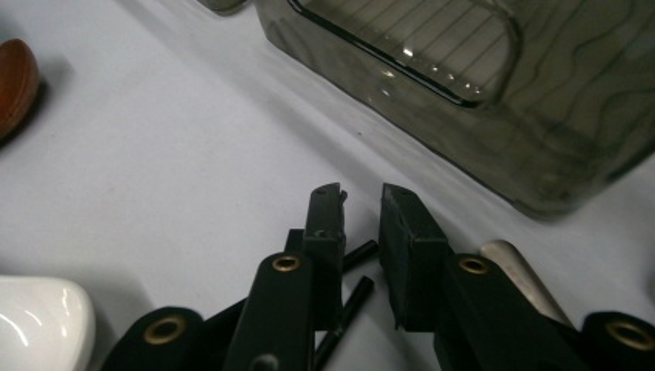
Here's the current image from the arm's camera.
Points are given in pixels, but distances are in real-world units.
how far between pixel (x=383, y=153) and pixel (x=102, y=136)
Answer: 13 cm
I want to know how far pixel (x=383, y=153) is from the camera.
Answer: 13 cm
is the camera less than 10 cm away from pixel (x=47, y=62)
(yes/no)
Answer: No
